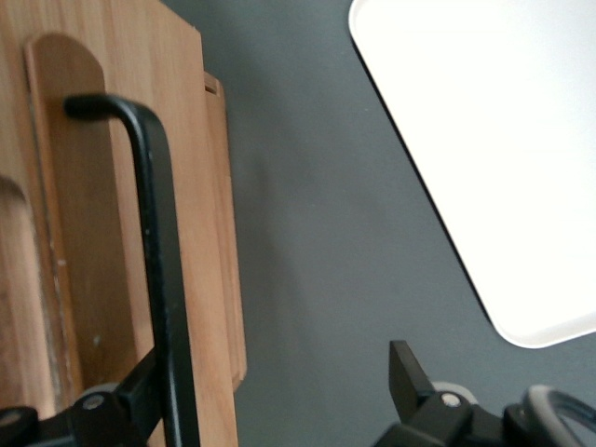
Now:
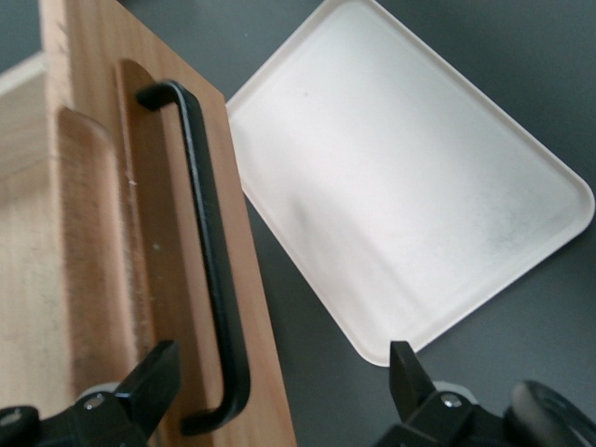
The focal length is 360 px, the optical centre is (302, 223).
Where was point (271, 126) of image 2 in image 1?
[446, 24]
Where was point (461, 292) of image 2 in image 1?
out of view
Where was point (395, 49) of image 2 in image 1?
out of view
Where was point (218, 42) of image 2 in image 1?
out of view
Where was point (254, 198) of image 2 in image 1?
[399, 121]
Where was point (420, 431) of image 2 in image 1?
on the gripper
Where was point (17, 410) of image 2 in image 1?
on the gripper
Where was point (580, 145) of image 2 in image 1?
out of view
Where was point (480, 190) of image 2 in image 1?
out of view
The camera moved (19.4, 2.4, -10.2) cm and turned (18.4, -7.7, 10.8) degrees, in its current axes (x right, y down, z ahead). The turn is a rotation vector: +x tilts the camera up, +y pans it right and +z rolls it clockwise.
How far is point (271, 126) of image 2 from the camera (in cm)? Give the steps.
In image 1: (446, 24)
Lens distortion: small
Without the rotation = (446, 24) rotated by (-18.4, 7.7, -10.8) degrees = (456, 124)
Disparity in x = 456 - 271 = 185 px
Pixels from centre = 456 - 302 = 154 px
Depth = (focal length · move right - pixels from centre · move ahead) / disparity = (360 · 19.4 - 154 · (-10.2)) / 185 = (6984 - (-1570.8)) / 185 = 8554.8 / 185 = 46.2 cm
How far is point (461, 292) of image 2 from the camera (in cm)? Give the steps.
In image 1: out of view, so can't triangulate
Depth by eye ≈ 35.7 cm
